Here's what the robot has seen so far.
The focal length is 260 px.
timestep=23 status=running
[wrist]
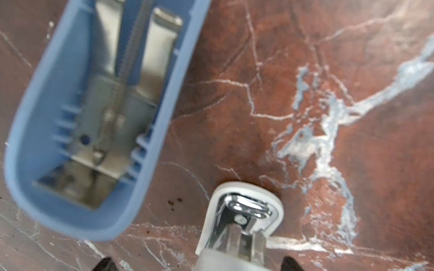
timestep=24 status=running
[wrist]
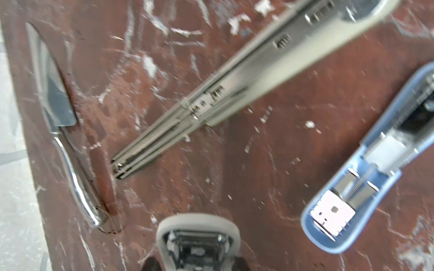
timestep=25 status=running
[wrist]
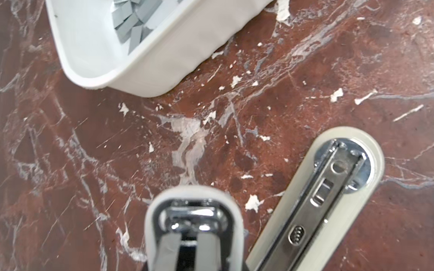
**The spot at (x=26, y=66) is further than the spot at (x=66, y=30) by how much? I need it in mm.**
From the viewpoint, the spot at (x=26, y=66) is farther than the spot at (x=66, y=30) by approximately 125 mm.

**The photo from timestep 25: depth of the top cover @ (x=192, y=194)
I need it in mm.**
The top cover @ (x=192, y=194) is at a depth of 73 mm.

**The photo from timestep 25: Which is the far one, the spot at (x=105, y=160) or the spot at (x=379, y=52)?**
Given the spot at (x=105, y=160) and the spot at (x=379, y=52), the farther one from the lens is the spot at (x=105, y=160).

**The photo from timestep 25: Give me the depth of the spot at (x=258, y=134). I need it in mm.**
The range from the camera to the spot at (x=258, y=134) is 178 mm.

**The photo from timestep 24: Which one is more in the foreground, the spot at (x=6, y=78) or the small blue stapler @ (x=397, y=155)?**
Looking at the spot at (x=6, y=78) and the small blue stapler @ (x=397, y=155), the camera sits closer to the small blue stapler @ (x=397, y=155).

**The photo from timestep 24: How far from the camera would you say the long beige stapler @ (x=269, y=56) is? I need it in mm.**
The long beige stapler @ (x=269, y=56) lies at roughly 159 mm from the camera.

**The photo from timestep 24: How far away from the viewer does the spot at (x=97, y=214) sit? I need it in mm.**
The camera's distance to the spot at (x=97, y=214) comes out to 353 mm.

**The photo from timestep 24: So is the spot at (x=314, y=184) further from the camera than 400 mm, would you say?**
nope

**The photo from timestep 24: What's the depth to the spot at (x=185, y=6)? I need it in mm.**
The spot at (x=185, y=6) has a depth from the camera of 211 mm.

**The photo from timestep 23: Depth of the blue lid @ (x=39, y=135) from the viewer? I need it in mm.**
In camera coordinates, the blue lid @ (x=39, y=135) has a depth of 50 mm.

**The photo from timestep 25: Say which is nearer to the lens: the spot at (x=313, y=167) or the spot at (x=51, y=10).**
The nearer to the camera, of the spot at (x=313, y=167) and the spot at (x=51, y=10), is the spot at (x=313, y=167).

